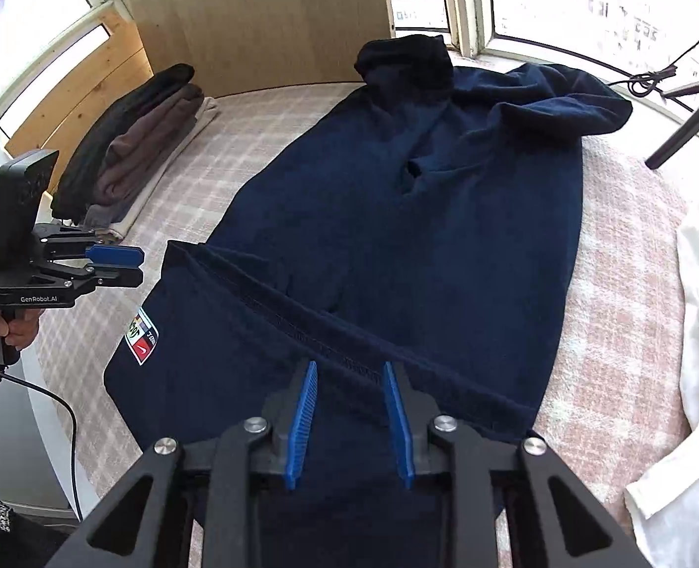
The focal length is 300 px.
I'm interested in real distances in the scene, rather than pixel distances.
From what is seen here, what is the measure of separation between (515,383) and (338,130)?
26.1cm

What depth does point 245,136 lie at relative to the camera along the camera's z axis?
348 millimetres

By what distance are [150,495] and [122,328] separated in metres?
0.282

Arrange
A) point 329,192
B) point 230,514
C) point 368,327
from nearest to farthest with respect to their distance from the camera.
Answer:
1. point 230,514
2. point 368,327
3. point 329,192

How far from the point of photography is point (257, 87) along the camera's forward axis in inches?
15.48

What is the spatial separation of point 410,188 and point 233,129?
294 millimetres

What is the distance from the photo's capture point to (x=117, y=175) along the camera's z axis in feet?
0.936

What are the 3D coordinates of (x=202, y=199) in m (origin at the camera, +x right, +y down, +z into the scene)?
(-0.164, -0.094, 0.302)

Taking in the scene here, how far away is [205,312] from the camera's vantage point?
0.207 m

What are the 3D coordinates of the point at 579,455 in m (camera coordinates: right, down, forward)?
(0.133, 0.099, 0.117)

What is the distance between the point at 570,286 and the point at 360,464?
0.566ft

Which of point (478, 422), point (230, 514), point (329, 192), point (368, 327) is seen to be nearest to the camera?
point (230, 514)

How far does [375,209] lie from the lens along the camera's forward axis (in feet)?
0.717

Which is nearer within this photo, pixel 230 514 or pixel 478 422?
pixel 230 514

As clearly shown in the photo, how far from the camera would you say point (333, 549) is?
0.119m

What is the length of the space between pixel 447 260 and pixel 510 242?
48 mm

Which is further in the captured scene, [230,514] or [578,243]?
[578,243]

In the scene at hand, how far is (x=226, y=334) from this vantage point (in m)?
0.195

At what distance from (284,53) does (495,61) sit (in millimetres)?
299

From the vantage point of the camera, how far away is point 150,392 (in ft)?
0.617

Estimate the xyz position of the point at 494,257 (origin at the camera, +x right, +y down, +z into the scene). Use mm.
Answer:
(94, -17, 181)

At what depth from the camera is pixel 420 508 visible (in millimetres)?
124

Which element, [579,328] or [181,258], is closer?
[579,328]
